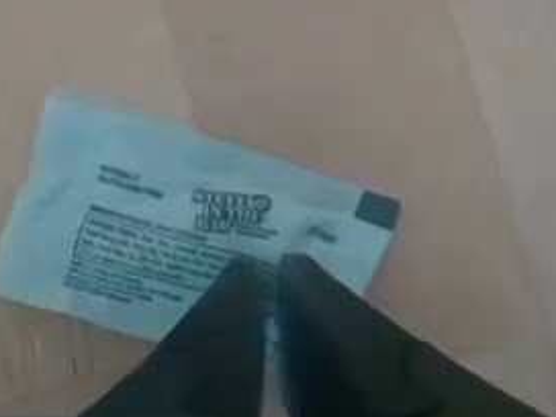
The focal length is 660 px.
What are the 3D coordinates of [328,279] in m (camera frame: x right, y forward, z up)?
(0.007, 0.094, -0.010)

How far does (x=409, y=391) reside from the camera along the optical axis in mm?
65

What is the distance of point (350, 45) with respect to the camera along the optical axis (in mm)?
105

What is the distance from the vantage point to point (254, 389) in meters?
0.06

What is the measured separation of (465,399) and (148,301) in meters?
0.05

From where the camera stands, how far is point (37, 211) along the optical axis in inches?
3.92

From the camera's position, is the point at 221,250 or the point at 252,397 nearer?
the point at 252,397

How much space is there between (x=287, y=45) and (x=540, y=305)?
2.24 inches

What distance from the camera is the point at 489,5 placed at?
10.7 centimetres

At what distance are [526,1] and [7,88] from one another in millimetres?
83

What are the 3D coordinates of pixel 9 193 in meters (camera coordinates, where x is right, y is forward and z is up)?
(-0.042, 0.099, 0.002)

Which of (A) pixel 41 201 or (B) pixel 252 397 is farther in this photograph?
(A) pixel 41 201

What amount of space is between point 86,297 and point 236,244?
0.081 feet

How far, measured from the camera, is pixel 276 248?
104mm

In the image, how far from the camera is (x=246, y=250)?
0.10 m

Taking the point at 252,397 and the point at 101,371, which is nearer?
the point at 252,397

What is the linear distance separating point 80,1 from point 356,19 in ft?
0.14

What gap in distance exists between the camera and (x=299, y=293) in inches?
3.47

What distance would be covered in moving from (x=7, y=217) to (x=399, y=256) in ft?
0.20

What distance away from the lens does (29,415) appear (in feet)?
0.33

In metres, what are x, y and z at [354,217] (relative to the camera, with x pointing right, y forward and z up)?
(0.012, 0.105, -0.001)
